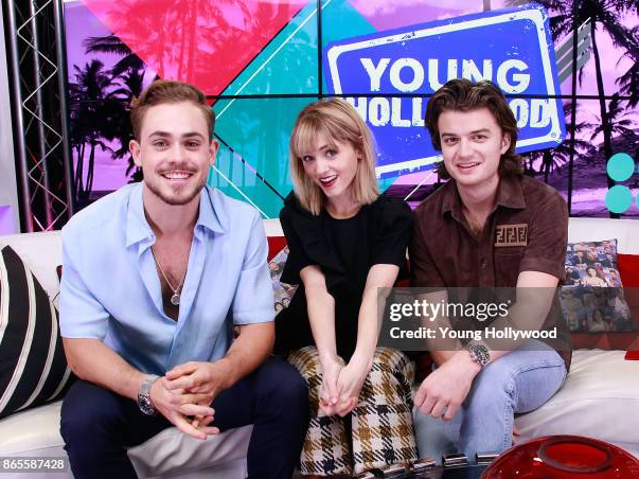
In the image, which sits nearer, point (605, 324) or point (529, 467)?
point (529, 467)

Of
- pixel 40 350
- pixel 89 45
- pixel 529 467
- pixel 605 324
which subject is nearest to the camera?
pixel 529 467

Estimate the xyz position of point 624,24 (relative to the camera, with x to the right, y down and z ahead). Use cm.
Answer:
(210, -148, 416)

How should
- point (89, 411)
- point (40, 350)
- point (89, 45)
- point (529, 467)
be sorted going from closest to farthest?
point (529, 467), point (89, 411), point (40, 350), point (89, 45)

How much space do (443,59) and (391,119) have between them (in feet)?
1.70

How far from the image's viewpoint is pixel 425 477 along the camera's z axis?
100cm

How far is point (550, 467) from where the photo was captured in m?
0.63

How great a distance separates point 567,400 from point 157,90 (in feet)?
4.53

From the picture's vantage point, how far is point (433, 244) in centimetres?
173

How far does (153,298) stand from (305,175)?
56 cm

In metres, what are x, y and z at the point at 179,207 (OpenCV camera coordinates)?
(-0.37, -0.09, 1.60)

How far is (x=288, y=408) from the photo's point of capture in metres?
1.45

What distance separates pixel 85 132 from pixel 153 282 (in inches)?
113

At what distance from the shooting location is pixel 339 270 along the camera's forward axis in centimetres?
172

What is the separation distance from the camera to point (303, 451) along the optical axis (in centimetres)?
151

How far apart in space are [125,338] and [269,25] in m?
2.93

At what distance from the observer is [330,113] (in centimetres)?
168

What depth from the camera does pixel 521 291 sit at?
1571mm

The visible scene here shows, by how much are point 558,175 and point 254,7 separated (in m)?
2.42

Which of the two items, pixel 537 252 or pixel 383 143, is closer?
pixel 537 252

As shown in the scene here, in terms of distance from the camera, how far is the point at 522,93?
13.4 ft

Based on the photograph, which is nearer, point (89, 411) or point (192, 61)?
point (89, 411)

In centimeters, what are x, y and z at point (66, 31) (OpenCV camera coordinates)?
(-163, -134, 387)
